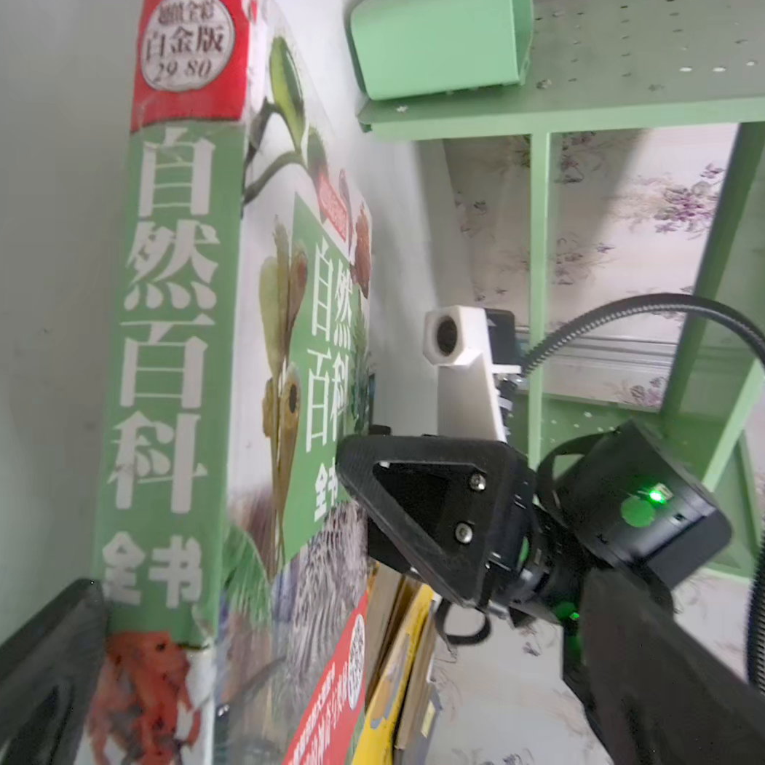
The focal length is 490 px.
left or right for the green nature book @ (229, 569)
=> Left
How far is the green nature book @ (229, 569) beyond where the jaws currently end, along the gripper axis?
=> 0.006 m
